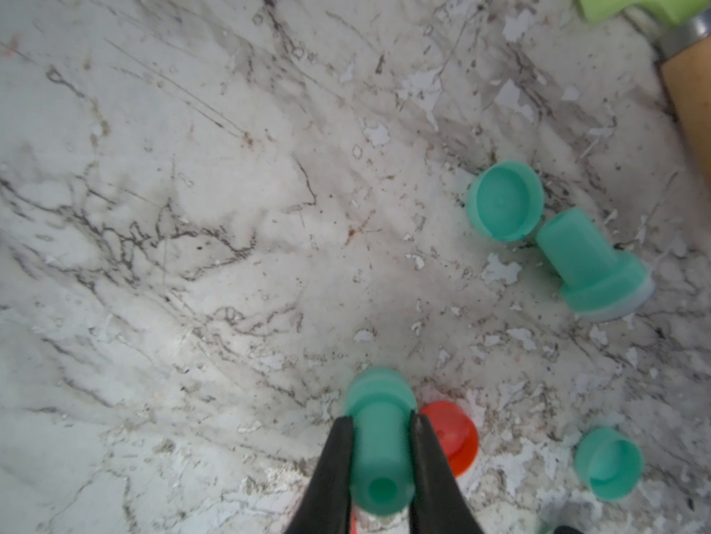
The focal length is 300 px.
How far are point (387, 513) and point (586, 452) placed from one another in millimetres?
104

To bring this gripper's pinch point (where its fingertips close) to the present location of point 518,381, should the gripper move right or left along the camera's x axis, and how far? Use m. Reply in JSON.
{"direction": "right", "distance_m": 0.061}

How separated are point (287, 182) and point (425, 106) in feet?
0.181

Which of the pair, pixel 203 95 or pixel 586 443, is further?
pixel 586 443

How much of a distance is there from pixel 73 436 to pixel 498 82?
19.0 cm

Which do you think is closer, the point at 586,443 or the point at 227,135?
the point at 227,135

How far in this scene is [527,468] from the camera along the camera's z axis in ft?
0.409

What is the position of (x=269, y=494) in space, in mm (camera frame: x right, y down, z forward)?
(-32, 81, 116)

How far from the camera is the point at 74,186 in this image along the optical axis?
0.329ft

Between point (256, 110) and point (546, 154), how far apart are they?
0.107 m

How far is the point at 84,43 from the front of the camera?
96 millimetres

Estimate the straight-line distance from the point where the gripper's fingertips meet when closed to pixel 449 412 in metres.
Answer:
0.036

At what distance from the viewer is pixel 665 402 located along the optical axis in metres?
0.127

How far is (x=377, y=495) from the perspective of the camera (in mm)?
74

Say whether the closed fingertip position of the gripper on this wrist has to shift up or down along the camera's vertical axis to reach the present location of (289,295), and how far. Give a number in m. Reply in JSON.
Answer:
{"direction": "up", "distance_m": 0.041}

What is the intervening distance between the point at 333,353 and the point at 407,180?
6.5 centimetres

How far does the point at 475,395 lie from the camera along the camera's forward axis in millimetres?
119

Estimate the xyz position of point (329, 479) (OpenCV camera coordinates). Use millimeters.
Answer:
(-6, 46, 70)

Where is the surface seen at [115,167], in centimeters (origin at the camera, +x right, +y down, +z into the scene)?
(-7.7, -3.0, 10.0)

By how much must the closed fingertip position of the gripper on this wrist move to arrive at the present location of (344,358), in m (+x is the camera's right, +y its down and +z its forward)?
(-0.010, -0.018, 0.018)

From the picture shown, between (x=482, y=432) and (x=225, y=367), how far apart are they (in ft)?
0.342

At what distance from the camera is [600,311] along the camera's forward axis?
0.316 feet

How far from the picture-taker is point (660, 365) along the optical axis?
0.410ft

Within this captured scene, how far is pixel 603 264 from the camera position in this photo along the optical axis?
97 mm
